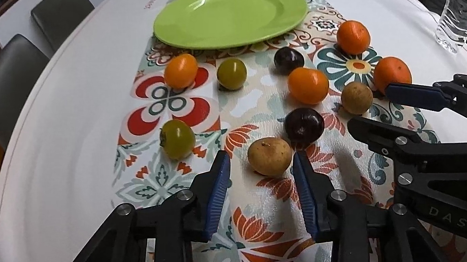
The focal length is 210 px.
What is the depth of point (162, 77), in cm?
20.6
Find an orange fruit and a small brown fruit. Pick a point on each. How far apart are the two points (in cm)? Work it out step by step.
Orange fruit: at (308, 84), depth ≈ 15.9 cm
Small brown fruit: at (270, 154), depth ≈ 12.3 cm
Offset across the image ≈ 5.5 cm
Depth offset = 15.9 - 12.3 = 3.6 cm
Distance = √(offset across the image² + depth offset²) = √(5.5² + 3.6²) = 6.6 cm
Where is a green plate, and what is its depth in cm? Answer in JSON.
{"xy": [238, 13], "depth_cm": 28.1}
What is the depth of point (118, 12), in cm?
37.0
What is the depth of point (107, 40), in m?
0.286
